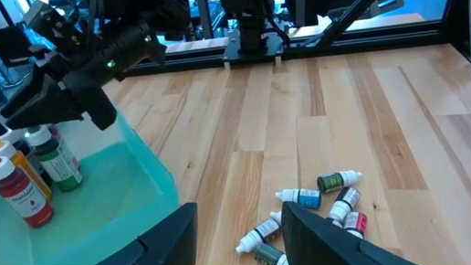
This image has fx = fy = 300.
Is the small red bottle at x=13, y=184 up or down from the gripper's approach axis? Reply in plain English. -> For pointing at the small red bottle at x=13, y=184, the required vertical shift in the end effector's frame is down.
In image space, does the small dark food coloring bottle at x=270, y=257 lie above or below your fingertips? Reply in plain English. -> The small dark food coloring bottle at x=270, y=257 appears below the fingertips in the picture.
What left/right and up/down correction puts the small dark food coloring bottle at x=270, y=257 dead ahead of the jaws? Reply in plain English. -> 1.6 in right and 4.5 in down should do it.
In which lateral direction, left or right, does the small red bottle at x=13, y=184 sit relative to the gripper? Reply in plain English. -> Going by the photo, left.
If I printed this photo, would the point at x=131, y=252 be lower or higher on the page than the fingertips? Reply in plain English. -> In the photo, the point at x=131, y=252 appears lower than the fingertips.
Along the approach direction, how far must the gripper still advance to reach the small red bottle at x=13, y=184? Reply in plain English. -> Looks like 8.2 in.
